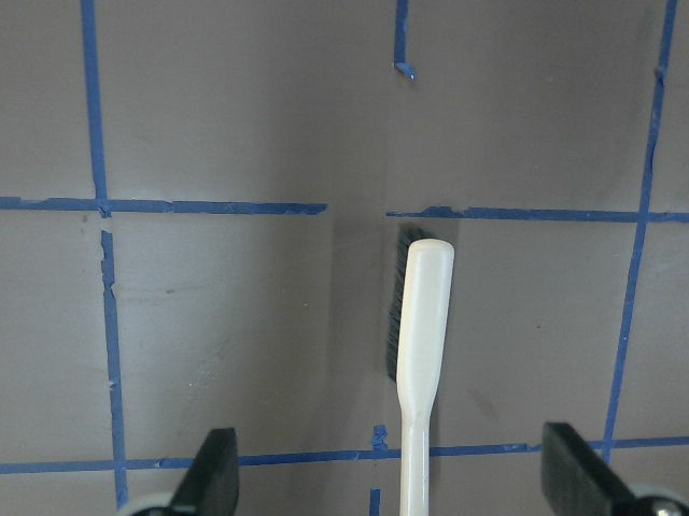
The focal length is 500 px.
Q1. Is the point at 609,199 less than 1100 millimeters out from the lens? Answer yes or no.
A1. Yes.

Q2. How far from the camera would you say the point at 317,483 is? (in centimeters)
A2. 49 centimeters.

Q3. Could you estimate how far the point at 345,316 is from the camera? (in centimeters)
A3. 46 centimeters.

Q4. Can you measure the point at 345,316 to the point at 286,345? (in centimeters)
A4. 6 centimeters.

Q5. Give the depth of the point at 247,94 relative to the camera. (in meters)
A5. 0.41 meters.

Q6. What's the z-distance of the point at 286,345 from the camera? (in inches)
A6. 18 inches.

